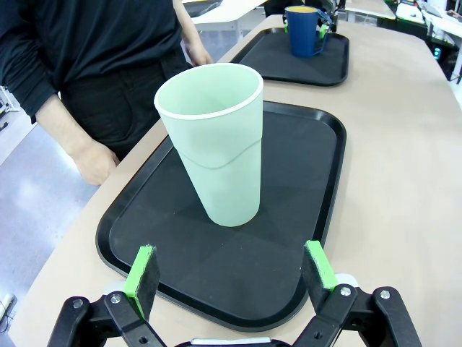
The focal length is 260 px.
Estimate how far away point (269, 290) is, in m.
0.24
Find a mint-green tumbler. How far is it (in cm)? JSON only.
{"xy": [228, 148], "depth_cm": 19.7}
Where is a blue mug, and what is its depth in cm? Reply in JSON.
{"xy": [302, 17], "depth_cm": 48.3}
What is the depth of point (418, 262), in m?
0.23
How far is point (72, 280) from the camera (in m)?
0.27
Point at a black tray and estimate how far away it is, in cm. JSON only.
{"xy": [267, 53], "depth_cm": 59.5}
